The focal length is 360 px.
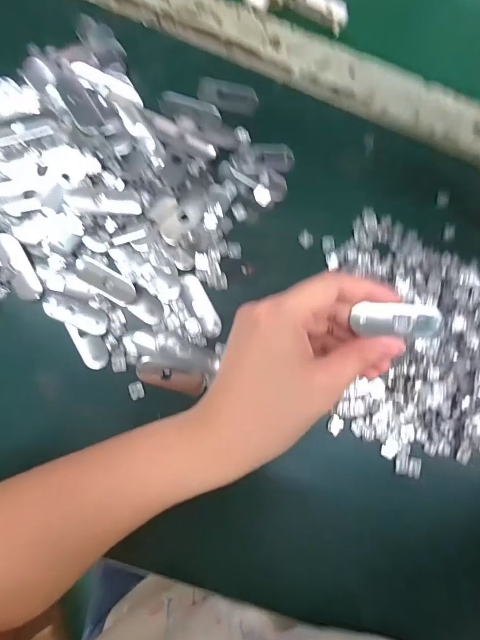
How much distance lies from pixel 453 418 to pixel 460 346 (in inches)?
2.21

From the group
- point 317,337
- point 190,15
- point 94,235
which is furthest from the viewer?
point 190,15

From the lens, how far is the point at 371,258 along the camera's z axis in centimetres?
29.2

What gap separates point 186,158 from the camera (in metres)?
0.28

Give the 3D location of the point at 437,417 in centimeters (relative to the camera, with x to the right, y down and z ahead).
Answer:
(15.3, 7.5, 27.6)

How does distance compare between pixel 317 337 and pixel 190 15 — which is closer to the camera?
pixel 317 337

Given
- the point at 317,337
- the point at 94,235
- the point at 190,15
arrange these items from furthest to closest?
the point at 190,15 → the point at 94,235 → the point at 317,337

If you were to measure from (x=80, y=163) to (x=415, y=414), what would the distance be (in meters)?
0.32

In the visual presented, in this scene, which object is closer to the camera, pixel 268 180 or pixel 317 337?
pixel 317 337

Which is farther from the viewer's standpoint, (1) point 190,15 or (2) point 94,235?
(1) point 190,15

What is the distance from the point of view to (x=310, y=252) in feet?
0.95

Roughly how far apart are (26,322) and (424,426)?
0.31 metres

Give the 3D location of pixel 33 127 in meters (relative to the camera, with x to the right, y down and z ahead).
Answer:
(-0.148, -0.137, 0.255)

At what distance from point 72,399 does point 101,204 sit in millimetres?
145

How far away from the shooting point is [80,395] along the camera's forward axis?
0.860ft

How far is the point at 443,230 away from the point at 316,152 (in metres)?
0.12

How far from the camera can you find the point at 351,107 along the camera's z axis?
0.31m

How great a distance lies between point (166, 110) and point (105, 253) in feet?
0.41

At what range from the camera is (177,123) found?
285 mm

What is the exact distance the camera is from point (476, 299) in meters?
0.29

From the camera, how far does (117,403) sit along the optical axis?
26.3cm

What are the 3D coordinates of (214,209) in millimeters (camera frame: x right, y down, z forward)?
(-20, -87, 282)

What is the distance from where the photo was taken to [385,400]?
0.28 m
